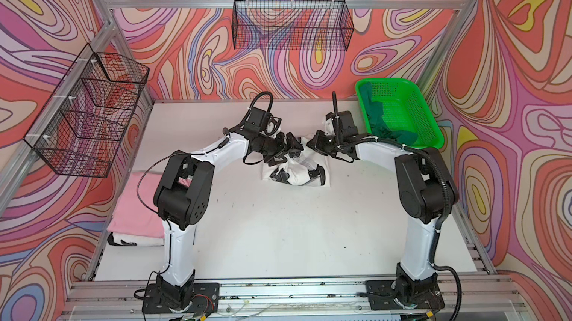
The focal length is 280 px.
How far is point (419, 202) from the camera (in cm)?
53.4
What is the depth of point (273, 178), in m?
0.96
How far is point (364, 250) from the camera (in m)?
0.83
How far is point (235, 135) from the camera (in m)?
0.71
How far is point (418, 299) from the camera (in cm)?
68.9
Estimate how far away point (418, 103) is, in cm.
113.4
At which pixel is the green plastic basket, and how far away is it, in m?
(405, 106), 1.211 m
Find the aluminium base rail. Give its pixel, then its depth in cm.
(306, 300), 75.0 cm
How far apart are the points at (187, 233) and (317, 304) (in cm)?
43.2
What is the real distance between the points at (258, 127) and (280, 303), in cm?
47.9
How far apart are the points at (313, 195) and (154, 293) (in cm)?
54.9
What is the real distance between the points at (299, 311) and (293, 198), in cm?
32.5
